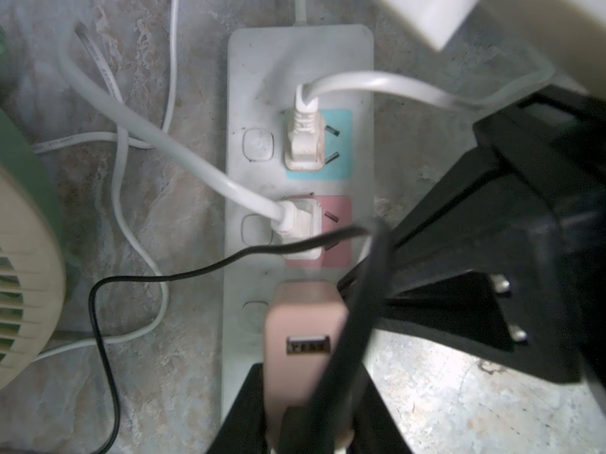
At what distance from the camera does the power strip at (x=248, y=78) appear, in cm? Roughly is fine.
14 centimeters
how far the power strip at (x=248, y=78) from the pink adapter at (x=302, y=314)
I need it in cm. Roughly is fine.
12 centimeters
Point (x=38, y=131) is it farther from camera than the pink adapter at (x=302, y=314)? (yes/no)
yes
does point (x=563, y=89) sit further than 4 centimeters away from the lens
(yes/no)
yes
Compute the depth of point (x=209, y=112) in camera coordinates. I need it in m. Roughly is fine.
0.17 meters
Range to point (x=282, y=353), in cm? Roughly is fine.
7 centimeters
